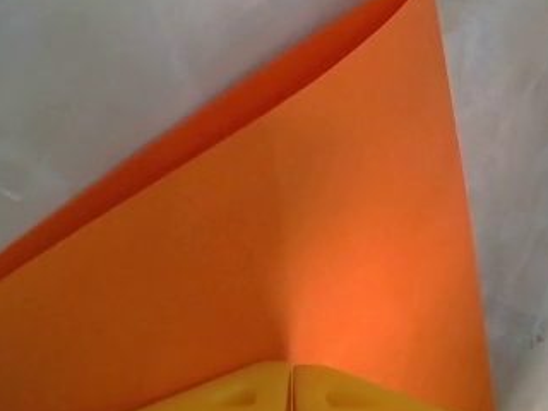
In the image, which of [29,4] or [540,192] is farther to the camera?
[540,192]

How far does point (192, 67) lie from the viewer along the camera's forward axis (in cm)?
7.6

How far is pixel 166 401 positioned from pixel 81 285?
0.062 feet

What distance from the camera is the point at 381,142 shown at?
0.103m

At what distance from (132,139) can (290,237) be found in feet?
0.095

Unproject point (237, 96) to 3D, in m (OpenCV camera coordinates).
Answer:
(-0.004, -0.013, 0.081)

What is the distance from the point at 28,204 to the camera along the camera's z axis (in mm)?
66

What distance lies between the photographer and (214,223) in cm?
8.2

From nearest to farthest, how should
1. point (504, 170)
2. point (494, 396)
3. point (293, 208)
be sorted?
1. point (293, 208)
2. point (504, 170)
3. point (494, 396)

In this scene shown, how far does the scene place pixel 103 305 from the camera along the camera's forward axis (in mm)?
74

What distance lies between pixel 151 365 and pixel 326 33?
4.8 centimetres

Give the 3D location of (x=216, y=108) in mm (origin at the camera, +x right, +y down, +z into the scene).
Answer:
(-7, -12, 80)

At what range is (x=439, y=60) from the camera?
110mm

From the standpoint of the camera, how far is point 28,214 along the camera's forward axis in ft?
0.217

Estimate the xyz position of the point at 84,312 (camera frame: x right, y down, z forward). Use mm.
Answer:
(-20, 11, 72)

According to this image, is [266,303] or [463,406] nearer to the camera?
[266,303]

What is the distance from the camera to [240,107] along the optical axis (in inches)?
3.22

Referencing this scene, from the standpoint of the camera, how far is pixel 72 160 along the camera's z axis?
2.67 inches

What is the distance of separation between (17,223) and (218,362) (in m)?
0.034

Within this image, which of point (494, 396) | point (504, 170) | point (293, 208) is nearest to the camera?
point (293, 208)

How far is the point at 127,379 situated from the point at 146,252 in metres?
0.015

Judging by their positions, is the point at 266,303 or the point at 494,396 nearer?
the point at 266,303
